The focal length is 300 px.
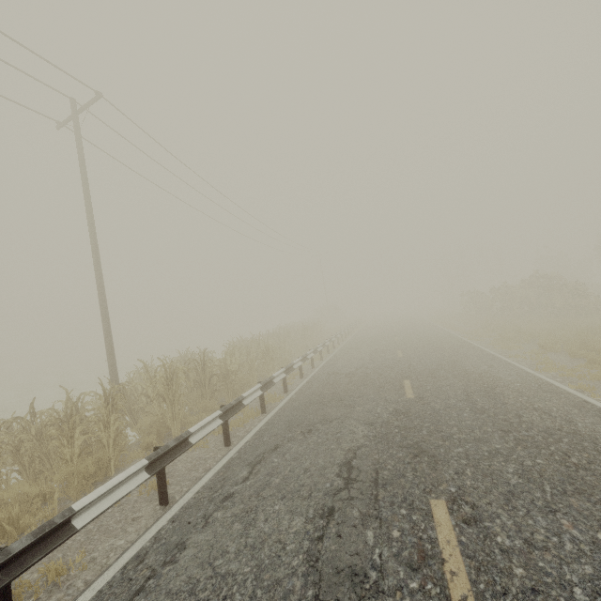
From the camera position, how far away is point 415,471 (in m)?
4.36

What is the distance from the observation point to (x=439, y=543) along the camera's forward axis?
305cm

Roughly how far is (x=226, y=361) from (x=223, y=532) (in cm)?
733

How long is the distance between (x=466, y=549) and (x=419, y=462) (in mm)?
1668

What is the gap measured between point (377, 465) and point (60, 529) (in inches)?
159

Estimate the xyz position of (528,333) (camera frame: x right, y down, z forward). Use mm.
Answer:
(10953, 1603, 14453)

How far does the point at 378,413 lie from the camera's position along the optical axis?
22.4ft

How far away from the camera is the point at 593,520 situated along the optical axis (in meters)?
3.12

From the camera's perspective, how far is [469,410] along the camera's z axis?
637 centimetres

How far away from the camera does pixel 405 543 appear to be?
311 centimetres

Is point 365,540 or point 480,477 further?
point 480,477

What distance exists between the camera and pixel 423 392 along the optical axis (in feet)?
25.9

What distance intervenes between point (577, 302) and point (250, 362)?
21.8 meters

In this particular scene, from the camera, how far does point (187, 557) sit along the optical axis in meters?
3.39

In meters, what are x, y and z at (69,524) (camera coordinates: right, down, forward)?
(-2.49, 2.42, 3.25)

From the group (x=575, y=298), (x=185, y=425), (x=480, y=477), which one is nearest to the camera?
(x=480, y=477)

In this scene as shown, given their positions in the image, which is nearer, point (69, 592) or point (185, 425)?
point (69, 592)

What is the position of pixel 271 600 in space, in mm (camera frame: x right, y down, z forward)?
(-257, 2689, 2693)

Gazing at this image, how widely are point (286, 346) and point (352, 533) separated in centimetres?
1304

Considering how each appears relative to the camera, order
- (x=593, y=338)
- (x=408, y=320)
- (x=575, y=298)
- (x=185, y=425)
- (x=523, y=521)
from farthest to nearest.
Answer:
(x=408, y=320) → (x=575, y=298) → (x=593, y=338) → (x=185, y=425) → (x=523, y=521)

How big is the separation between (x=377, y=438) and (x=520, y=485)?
2278 mm

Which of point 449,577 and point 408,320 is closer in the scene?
point 449,577
